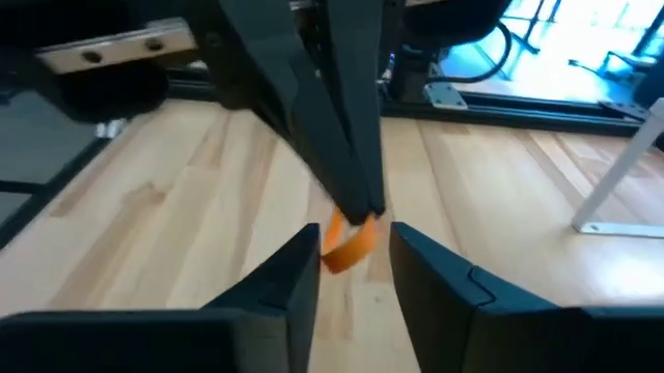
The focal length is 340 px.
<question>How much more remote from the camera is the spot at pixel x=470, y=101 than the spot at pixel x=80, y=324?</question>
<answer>48.3 centimetres</answer>
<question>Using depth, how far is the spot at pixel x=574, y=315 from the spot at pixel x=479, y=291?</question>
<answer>2.5 centimetres</answer>
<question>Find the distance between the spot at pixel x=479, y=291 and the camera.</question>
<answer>6.4 centimetres</answer>
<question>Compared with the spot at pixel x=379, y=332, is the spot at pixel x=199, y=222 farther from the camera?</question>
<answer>yep</answer>
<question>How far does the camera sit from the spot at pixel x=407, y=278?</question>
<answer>9.0 centimetres</answer>
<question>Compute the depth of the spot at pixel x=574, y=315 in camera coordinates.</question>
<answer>4.0 centimetres</answer>
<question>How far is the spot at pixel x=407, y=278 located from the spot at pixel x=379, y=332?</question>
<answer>16.5 centimetres</answer>
